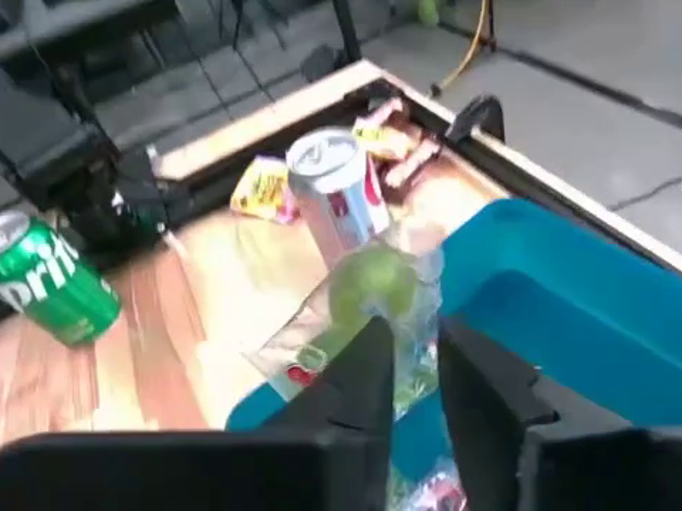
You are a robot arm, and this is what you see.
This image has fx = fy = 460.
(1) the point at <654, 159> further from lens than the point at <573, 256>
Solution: Yes.
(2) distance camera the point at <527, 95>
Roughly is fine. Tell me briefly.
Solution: Around 7ft.
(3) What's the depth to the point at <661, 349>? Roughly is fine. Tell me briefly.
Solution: 1ft.
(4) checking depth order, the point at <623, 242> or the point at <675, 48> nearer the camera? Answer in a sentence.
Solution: The point at <623, 242> sits closer.
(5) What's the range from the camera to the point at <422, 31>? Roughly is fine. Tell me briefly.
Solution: Somewhere near 9ft.
